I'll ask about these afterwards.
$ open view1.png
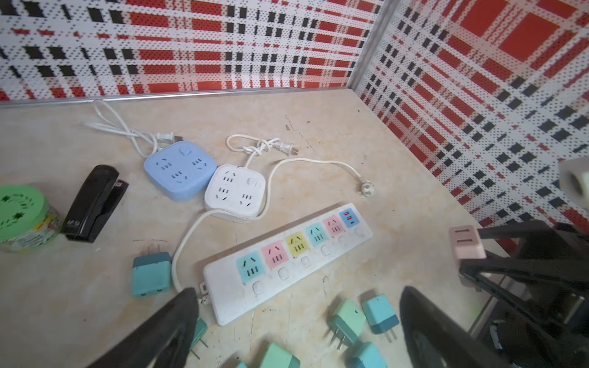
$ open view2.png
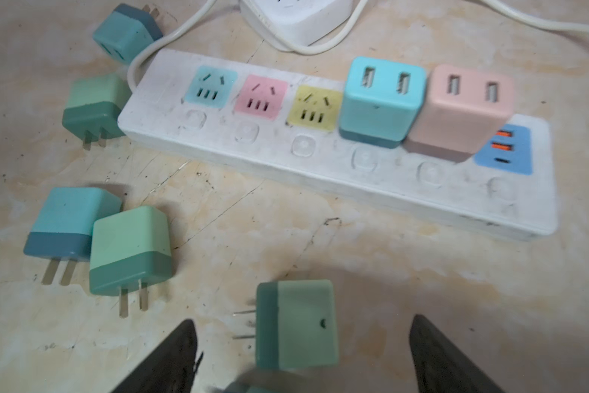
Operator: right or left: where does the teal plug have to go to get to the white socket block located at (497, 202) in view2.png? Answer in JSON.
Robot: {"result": "right"}
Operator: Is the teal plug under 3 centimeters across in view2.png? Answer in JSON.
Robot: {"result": false}
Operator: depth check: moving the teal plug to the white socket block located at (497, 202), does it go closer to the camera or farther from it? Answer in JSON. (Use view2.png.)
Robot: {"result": "closer"}
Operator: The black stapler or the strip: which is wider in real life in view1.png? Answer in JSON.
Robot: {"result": "strip"}
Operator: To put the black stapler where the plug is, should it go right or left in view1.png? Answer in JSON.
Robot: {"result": "right"}
